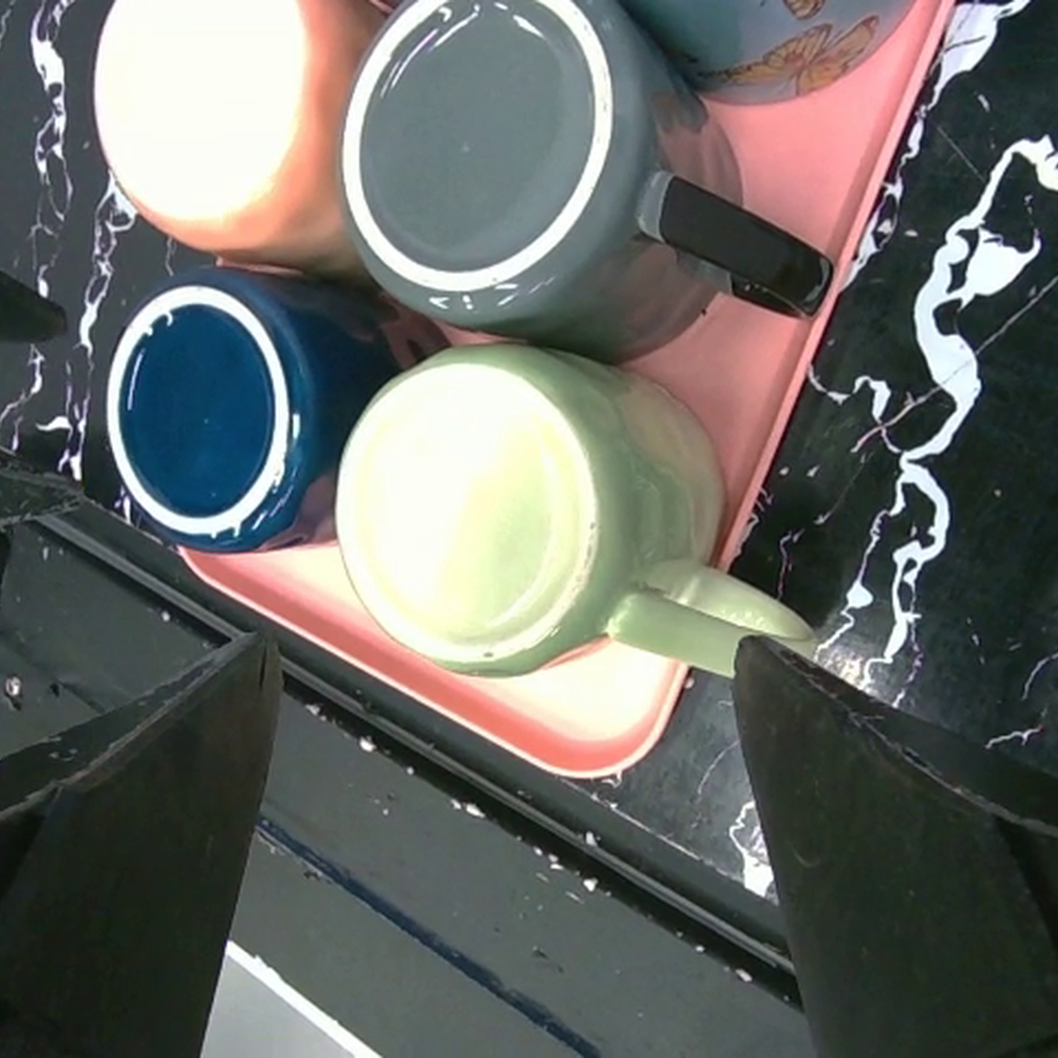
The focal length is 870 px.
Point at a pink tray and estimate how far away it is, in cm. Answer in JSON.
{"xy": [585, 717], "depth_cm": 29.3}
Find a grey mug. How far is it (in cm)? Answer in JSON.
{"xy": [541, 181], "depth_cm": 19.1}
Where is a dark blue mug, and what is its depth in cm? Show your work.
Pixel: (247, 373)
Endpoints: (165, 538), (318, 280)
Span in the image = sqrt((318 - 165)**2 + (538 - 280)**2) = 300 px
Actual span ~ 8.8 cm
Distance from the camera = focal length * actual span / span in the image = 870 * 8.8 / 300 = 25.5 cm
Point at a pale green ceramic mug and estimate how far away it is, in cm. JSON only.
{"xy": [532, 494], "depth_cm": 19.6}
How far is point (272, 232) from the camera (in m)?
0.236
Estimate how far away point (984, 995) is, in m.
0.070
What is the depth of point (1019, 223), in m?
0.228
